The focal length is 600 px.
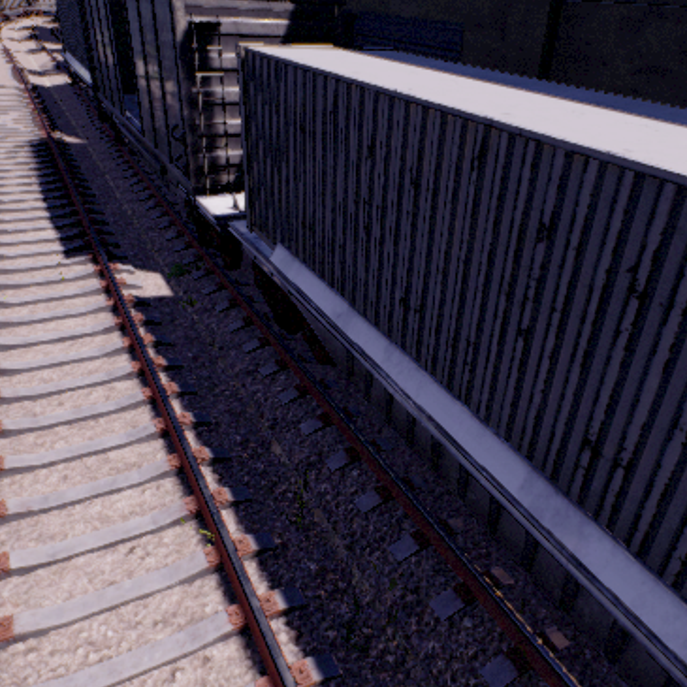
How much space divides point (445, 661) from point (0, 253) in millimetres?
11471

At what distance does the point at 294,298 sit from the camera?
859cm

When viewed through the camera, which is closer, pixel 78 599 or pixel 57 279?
pixel 78 599

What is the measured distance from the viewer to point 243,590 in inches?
211

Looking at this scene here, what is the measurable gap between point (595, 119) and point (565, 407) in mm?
2274

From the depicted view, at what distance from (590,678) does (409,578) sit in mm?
1818

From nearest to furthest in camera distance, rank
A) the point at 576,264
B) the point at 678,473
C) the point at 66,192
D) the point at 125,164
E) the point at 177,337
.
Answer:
the point at 678,473 < the point at 576,264 < the point at 177,337 < the point at 66,192 < the point at 125,164

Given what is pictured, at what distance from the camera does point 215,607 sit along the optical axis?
18.1ft

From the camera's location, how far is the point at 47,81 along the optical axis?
33.9 metres

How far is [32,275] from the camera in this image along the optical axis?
38.9ft

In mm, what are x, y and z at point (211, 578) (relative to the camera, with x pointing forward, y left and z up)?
(5804, 1260, -2285)

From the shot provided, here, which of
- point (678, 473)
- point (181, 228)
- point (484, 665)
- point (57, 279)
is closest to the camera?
point (678, 473)

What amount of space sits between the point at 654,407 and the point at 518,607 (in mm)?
2865

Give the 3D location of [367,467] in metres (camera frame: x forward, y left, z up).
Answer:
(7.22, -0.31, -1.52)

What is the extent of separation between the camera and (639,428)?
369cm

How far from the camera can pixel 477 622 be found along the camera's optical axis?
539 cm

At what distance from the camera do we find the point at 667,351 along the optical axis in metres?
3.41

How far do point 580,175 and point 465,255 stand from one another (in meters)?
1.32

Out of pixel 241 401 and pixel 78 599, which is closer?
pixel 78 599

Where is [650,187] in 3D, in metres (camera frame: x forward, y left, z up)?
(3.37, -1.75, 0.88)

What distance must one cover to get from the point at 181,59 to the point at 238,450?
22.1 ft

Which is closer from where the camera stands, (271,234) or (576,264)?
(576,264)

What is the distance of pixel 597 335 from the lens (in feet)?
12.8
